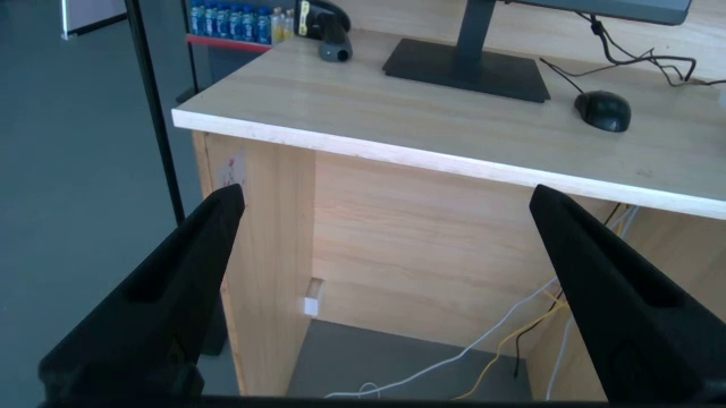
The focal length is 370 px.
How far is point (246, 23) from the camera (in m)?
1.36
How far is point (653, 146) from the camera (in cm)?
41.1
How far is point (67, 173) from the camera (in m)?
1.75
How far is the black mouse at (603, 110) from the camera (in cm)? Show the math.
Actual size: about 6.5 cm
Endpoints: (574, 103), (630, 117)
Size in pixels = sqrt((630 - 574)^2 + (117 - 103)^2) = 58 px
Distance from the camera = focal length * actual size / size in pixels = 370 * 6.5 / 58 = 41.5 cm
